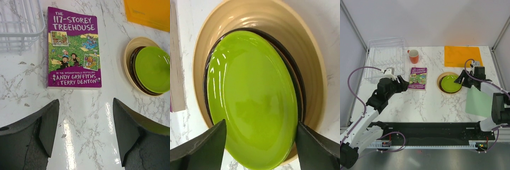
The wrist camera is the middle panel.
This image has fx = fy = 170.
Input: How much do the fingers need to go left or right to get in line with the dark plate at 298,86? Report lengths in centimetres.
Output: 3.4 cm right.
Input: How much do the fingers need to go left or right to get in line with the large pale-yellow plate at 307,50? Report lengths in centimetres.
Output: 4.4 cm right.
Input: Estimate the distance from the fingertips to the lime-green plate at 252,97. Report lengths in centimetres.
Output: About 5.0 cm.
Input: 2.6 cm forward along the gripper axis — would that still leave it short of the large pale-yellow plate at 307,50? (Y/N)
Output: Y.
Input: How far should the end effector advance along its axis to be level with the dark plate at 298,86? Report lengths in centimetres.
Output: About 2.3 cm.
